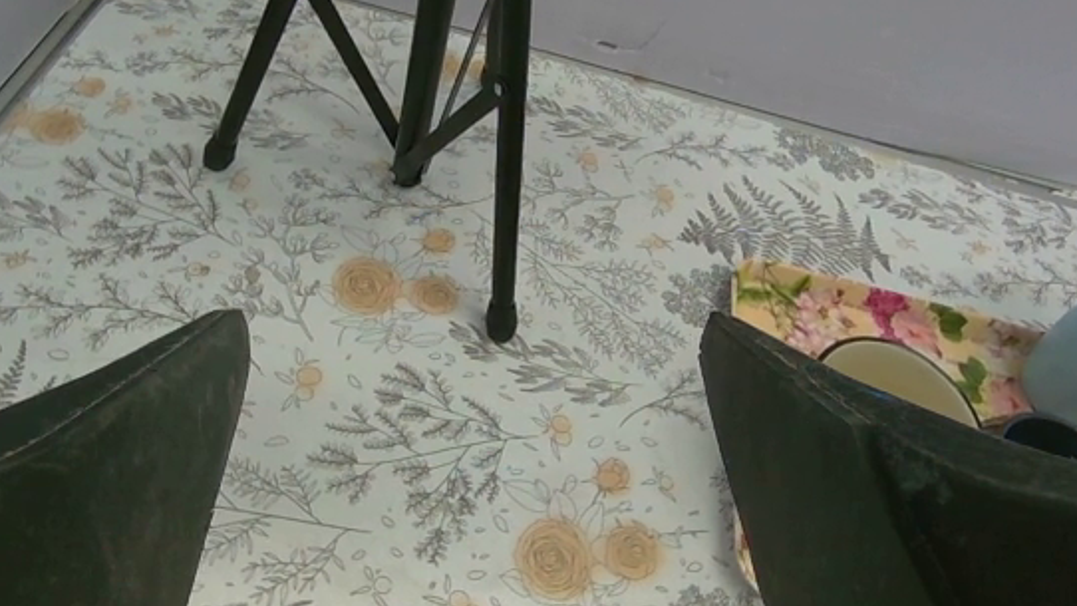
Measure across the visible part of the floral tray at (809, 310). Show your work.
Real span ≈ 19.5 cm
Opposite edges: (733, 294), (1017, 377)
Span in pixels = √((1017 - 733)² + (377 - 294)²) = 296 px
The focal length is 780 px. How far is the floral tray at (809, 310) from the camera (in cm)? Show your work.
Distance = focal length · real span / span in pixels = 780 · 19.5 / 296 = 51.4 cm
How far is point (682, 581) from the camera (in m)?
0.390
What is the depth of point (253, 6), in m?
0.583
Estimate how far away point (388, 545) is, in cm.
37.5
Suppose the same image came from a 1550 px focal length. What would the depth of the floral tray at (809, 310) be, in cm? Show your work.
Distance = focal length · real span / span in pixels = 1550 · 19.5 / 296 = 102.1 cm
